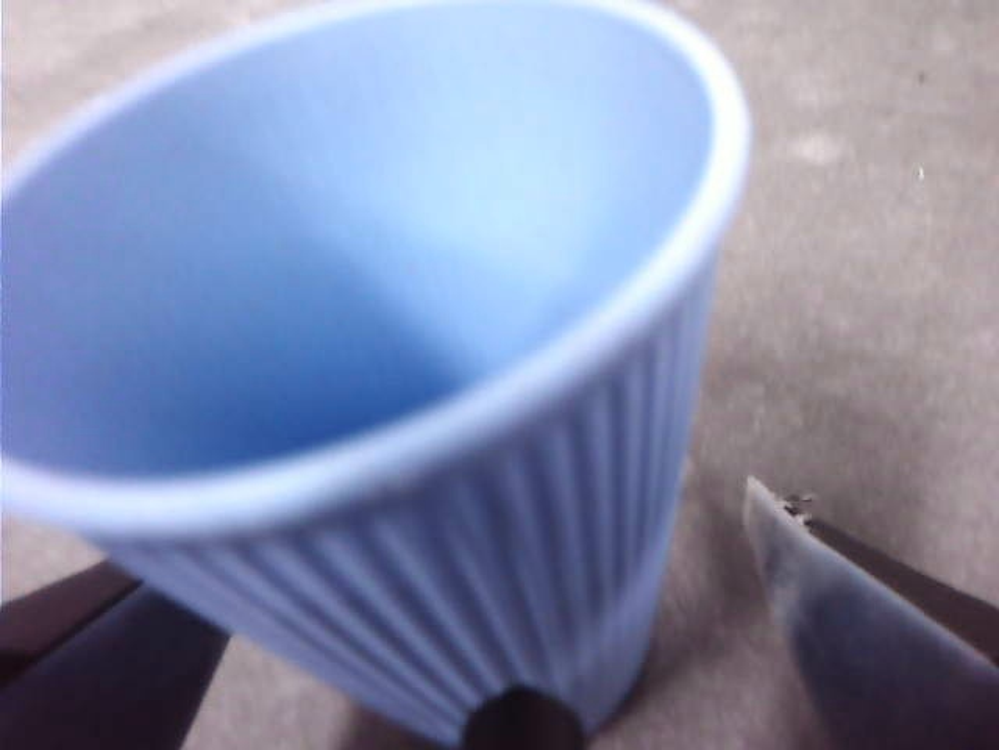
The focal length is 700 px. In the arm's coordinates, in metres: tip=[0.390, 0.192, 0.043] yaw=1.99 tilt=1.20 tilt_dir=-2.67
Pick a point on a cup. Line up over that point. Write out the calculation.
Cup: at (389, 313)
Where the gripper would land: (528, 587)
Offset right in the picture: about -0.019 m
Offset up in the picture: about 0.025 m
Picture right, in the arm's axes = (cos(yaw), sin(yaw)) = (cos(1.99), sin(1.99)) = (-0.407, 0.913)
Picture up, in the arm's axes = (-sin(yaw), cos(yaw)) = (-0.913, -0.407)
Move = offset right * picture right + offset up * picture up = -0.019 * (-0.407, 0.913) + 0.025 * (-0.913, -0.407) = (-0.015, -0.028) m
Goal = tip + move = (0.390, 0.192) + (-0.015, -0.028) = (0.375, 0.164) m
Length of the move = sqrt((-0.015)^2 + (-0.028)^2) = 0.032 m
Lined up before moving (within 0.02 m)? 0.032 >= 0.02, so no
